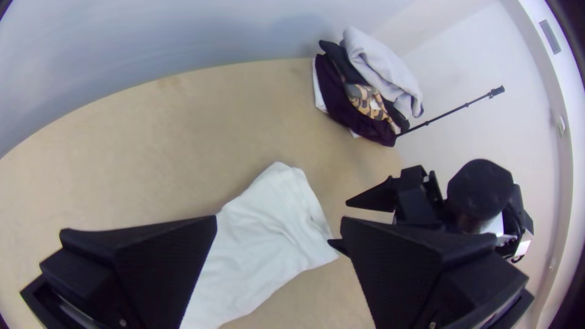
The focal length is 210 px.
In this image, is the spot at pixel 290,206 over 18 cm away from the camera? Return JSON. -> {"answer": true}
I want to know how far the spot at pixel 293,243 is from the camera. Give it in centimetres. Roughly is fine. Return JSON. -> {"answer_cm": 31}
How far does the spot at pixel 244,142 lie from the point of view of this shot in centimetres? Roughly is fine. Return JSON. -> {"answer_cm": 36}
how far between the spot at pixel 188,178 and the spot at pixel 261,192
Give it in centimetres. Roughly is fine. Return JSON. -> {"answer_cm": 11}
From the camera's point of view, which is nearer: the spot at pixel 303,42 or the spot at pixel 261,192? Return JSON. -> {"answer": "spot at pixel 261,192"}
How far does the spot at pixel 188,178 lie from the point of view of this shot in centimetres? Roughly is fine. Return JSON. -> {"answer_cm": 29}
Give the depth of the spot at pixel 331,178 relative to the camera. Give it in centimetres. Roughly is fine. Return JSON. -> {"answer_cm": 45}
